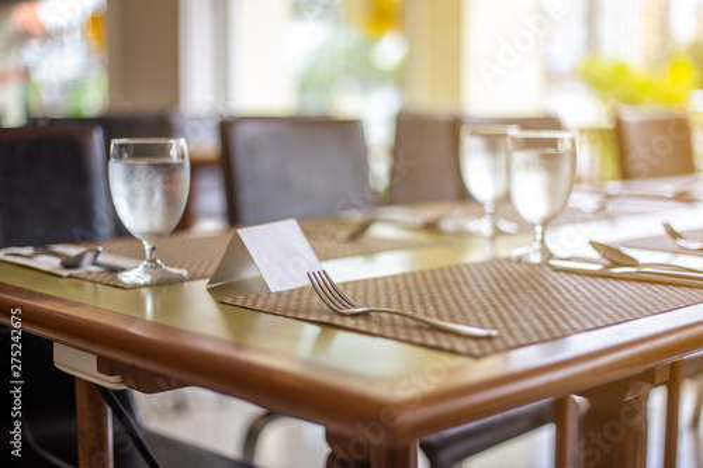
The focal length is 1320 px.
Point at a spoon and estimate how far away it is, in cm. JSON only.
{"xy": [65, 257], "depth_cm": 150.4}
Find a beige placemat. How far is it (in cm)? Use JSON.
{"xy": [215, 246], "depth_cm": 169.3}
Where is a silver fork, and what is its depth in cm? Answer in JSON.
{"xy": [355, 308], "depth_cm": 124.3}
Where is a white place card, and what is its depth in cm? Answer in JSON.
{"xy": [267, 256], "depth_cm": 136.2}
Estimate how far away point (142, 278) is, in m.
1.409
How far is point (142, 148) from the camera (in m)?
1.418
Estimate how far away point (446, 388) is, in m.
1.029
